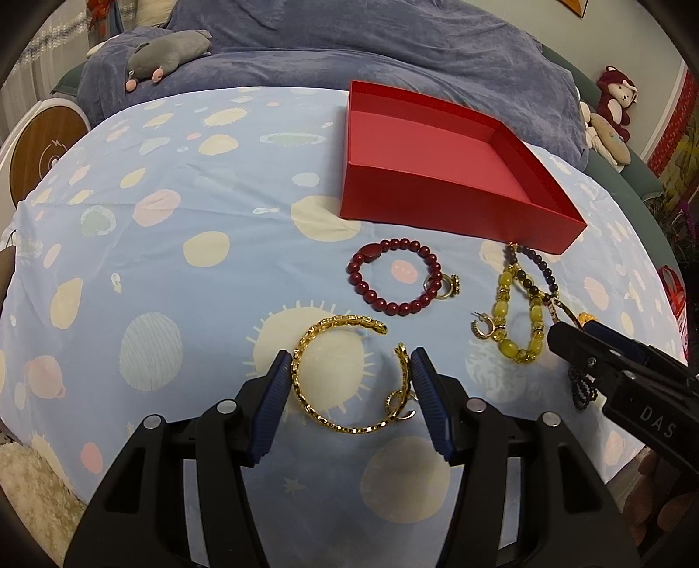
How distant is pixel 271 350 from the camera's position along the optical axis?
0.14 meters

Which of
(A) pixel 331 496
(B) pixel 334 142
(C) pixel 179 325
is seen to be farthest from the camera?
(B) pixel 334 142

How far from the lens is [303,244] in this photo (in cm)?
17.9

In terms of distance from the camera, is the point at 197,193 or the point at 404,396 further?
the point at 197,193

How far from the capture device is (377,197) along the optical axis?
18.0 cm

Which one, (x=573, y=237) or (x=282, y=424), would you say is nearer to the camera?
(x=282, y=424)

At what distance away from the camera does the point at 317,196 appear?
0.21 meters

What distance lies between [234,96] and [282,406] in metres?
0.47

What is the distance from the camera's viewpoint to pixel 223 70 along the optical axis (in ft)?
2.02

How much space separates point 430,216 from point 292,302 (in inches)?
4.70

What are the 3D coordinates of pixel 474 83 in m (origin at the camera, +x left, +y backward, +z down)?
(-0.555, -0.857, -0.893)

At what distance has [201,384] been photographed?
0.12m

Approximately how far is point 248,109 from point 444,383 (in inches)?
15.73

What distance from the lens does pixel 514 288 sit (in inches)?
7.40

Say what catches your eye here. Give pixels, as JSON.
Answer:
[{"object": "round wooden-topped stand", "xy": [42, 149]}, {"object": "gold chain cuff bracelet", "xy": [345, 376]}, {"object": "dark red bead bracelet", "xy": [396, 275]}, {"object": "gold hoop earring", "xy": [483, 328]}]

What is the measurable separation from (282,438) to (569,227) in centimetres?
28.3

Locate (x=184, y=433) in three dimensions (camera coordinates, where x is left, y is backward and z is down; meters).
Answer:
(0.052, -0.063, 0.047)

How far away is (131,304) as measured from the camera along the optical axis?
0.13 metres
